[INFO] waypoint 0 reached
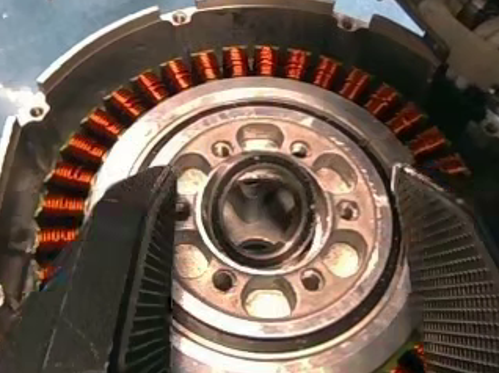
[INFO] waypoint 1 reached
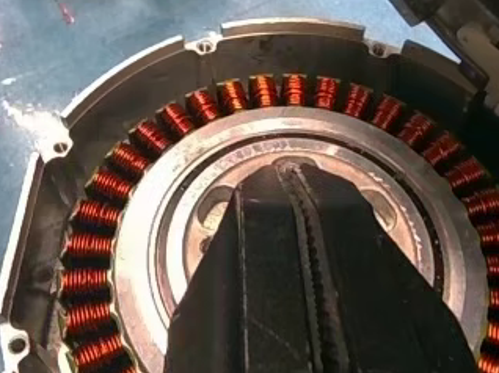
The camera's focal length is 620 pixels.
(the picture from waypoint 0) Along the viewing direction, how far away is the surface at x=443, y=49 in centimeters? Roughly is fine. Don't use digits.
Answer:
Eleven centimetres.
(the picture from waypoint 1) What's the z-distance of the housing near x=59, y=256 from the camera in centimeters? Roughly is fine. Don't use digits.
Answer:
Eleven centimetres.
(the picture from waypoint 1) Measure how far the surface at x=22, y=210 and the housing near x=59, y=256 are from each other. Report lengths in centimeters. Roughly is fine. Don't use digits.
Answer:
One centimetre.
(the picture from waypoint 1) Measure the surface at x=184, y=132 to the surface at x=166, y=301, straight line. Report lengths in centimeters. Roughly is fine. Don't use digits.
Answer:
Three centimetres.
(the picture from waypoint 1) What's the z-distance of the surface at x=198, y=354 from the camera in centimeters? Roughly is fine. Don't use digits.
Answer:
Six centimetres.
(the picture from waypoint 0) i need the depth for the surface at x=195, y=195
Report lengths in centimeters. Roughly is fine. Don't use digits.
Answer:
Eleven centimetres.
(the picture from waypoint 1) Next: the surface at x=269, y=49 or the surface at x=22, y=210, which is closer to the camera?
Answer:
The surface at x=22, y=210.
